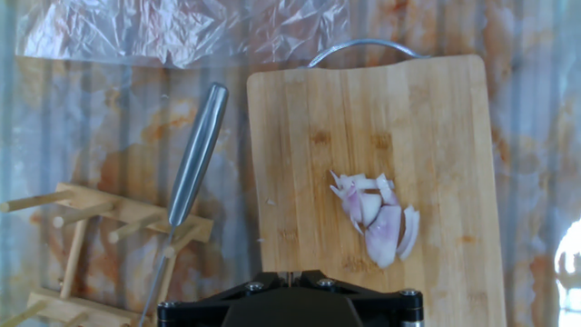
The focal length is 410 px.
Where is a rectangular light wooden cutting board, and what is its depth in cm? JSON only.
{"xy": [309, 135], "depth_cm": 40.5}
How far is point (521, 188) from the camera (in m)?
0.424
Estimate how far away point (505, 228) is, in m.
0.425
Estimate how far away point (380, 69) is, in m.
0.405
